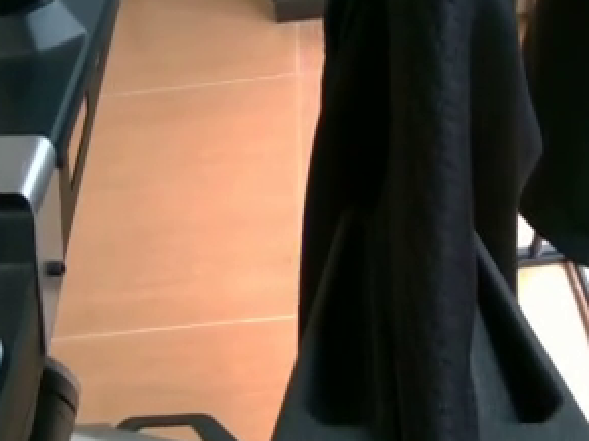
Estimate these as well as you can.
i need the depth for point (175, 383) 1326 millimeters
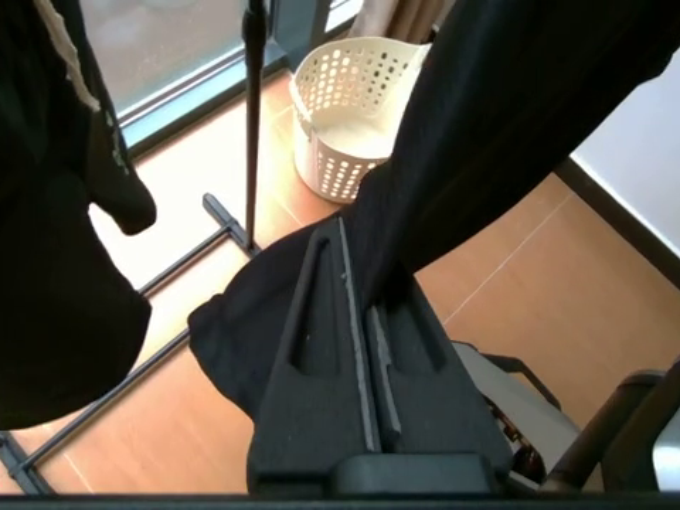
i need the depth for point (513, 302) 1414 millimeters
